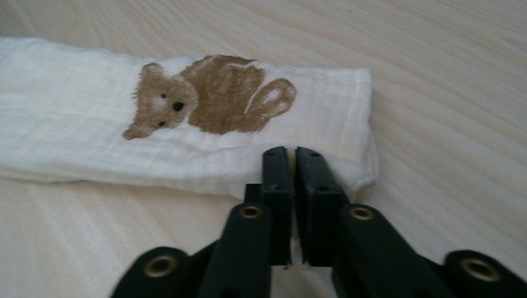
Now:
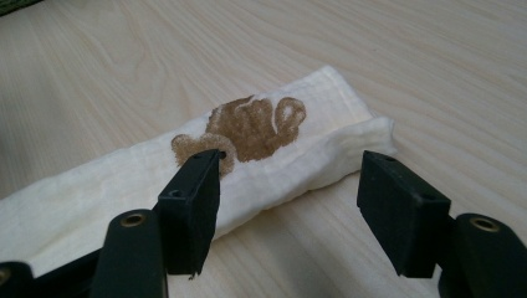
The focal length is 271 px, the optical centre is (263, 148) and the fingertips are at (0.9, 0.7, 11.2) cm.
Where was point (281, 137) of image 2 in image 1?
[245, 120]
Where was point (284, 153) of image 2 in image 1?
[233, 138]
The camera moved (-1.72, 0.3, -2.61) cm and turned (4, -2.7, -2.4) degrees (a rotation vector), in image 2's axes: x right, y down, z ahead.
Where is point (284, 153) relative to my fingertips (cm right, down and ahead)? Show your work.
Same point in image 1: (233, 138)
Lens distortion: small
With the camera's turn undone = (233, 138) rotated by (-4, 2.7, 2.4) degrees = (246, 156)
Disparity in x = 246 - 284 = -38 px
Pixels from centre = 246 - 263 = -17 px
Depth = (focal length × move right - pixels from centre × move ahead) / disparity = (271 × (-1.72) - (-17) × (-2.61)) / (-38) = (-466.12 - 44.37) / (-38) = -510.49 / (-38) = 13.4 cm
Right of the camera = (x - centre x) × depth / focal length = (284 - 263) × 13.4 / 271 = 1.0 cm
Down from the camera = (y - centre y) × depth / focal length = (153 - 148) × 13.4 / 271 = 0.2 cm
Offset = (right, down, depth) - fingertips = (1.0, 0.2, 13.4) - (0.9, 0.7, 11.2) = (0.1, -0.5, 2.2) cm
Is that point where the fingertips would close? no
